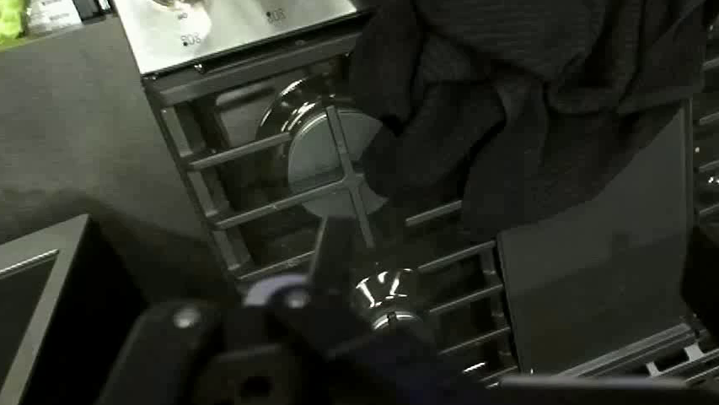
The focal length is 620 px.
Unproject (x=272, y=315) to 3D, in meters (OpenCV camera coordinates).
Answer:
(-0.016, 0.021, 0.116)

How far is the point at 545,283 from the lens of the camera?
637 millimetres

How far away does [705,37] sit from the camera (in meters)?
0.489

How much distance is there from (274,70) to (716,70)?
415 mm

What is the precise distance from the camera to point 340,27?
49.6 cm

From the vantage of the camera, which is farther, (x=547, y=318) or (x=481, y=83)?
(x=547, y=318)

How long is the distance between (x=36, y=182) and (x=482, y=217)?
398 mm

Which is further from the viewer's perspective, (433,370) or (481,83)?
(481,83)

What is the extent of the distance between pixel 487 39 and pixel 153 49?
252 millimetres

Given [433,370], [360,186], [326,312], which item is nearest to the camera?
[433,370]

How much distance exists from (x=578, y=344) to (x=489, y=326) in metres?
0.110

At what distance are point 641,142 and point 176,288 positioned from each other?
1.546 ft

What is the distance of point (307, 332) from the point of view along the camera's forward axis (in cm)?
10.9

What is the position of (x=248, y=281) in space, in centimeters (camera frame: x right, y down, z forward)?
(-9.8, 7.0, 56.6)

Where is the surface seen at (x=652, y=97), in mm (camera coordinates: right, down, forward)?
(243, -87, 493)

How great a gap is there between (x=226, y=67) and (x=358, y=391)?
0.416 meters

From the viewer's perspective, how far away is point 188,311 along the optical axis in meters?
0.113

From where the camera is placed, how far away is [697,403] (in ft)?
0.299

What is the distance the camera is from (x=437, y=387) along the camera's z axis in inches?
3.45

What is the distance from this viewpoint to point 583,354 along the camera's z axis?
69.3 centimetres

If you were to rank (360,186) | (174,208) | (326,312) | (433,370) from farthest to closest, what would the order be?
(174,208) > (360,186) > (326,312) > (433,370)

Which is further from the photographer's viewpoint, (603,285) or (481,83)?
(603,285)

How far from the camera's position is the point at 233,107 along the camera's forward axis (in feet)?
1.658
